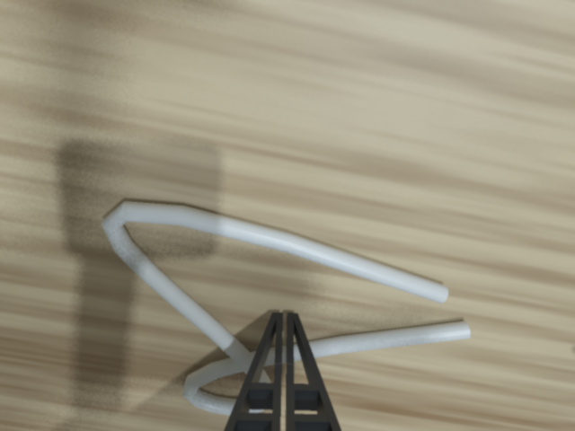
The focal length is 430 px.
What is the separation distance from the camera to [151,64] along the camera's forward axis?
97 mm

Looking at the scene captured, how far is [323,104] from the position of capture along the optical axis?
3.98 inches

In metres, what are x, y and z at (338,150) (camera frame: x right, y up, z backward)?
(0.012, 0.016, -0.106)

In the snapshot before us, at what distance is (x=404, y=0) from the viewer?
0.091 meters

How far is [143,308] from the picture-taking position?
0.430 ft

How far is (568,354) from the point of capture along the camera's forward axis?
0.137 meters

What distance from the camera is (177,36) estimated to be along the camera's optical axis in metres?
0.095

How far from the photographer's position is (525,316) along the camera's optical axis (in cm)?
13.0

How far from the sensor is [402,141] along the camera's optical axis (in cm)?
10.5

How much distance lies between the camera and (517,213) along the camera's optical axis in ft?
0.373

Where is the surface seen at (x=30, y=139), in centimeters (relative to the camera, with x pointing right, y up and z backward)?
(-6.3, 1.9, -10.6)
